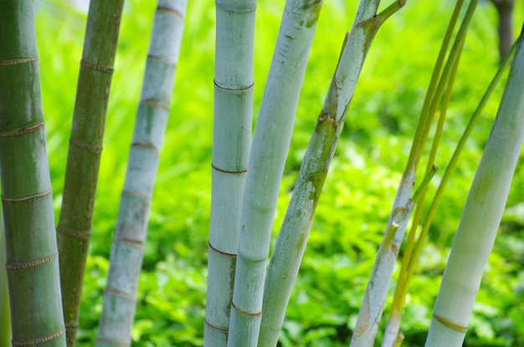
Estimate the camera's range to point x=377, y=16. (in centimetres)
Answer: 99.9
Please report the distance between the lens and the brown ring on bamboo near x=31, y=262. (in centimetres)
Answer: 109.1
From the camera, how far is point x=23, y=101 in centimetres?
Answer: 104.9
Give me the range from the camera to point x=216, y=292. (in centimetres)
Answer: 115.9
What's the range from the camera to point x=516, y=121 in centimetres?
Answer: 104.1
